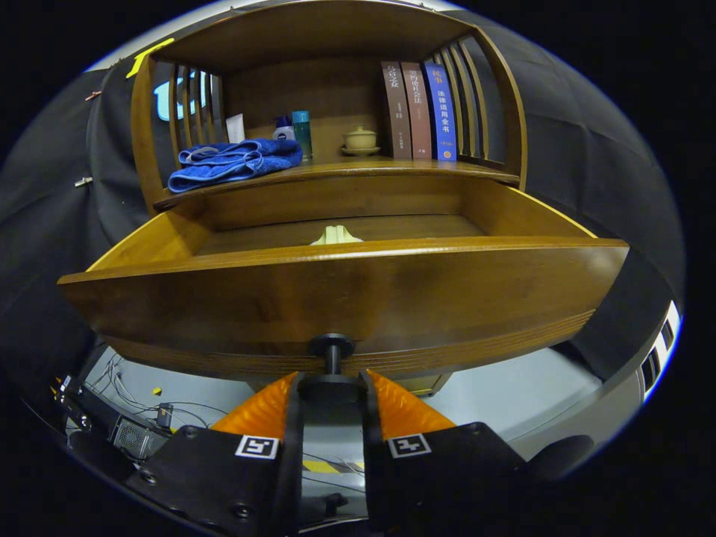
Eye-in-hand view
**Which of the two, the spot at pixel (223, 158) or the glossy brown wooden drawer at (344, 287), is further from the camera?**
the spot at pixel (223, 158)

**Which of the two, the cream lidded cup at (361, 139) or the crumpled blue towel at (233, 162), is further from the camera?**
the cream lidded cup

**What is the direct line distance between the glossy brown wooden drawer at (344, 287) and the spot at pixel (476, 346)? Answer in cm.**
11.4 centimeters

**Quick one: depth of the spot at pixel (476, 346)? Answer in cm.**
15.6 centimeters

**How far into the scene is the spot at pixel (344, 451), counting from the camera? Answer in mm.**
313 millimeters

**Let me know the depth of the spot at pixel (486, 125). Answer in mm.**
305 millimeters

